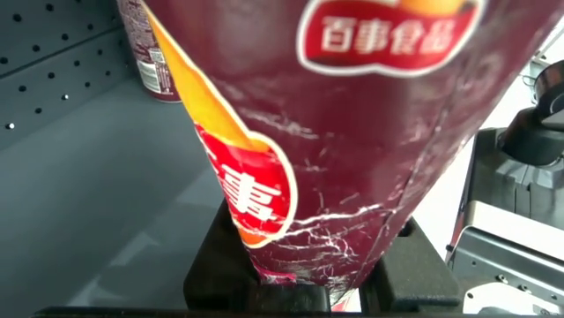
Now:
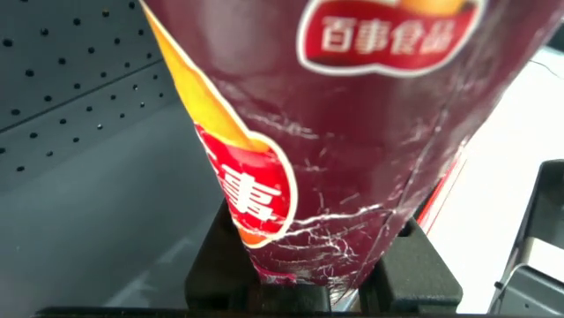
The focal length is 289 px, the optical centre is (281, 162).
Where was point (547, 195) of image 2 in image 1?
[483, 162]
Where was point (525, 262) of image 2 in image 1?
[470, 224]
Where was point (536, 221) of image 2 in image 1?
[476, 185]
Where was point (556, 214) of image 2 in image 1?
[494, 180]
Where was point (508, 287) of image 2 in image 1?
[458, 248]
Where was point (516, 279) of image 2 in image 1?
[464, 240]
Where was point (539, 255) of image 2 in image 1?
[482, 217]
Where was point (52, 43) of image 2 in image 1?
out of view
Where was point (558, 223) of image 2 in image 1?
[495, 187]
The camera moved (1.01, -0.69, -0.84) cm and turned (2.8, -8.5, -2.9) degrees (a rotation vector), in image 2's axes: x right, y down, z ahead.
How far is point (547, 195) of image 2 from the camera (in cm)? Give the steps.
In image 1: (483, 162)
Lens distortion: small
Without the rotation = (483, 162) rotated by (-2.8, 8.5, 2.9) degrees = (555, 190)
Parallax in x = 555 − 547 = 8 px, too small to triangulate
Depth ≈ 46.3 cm
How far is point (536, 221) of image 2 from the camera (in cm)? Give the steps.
In image 1: (476, 185)
Lens distortion: small
Without the rotation = (476, 185) rotated by (-2.8, 8.5, 2.9) degrees = (545, 215)
Parallax in x = 545 − 536 = 9 px, too small to triangulate
Depth ≈ 43.7 cm
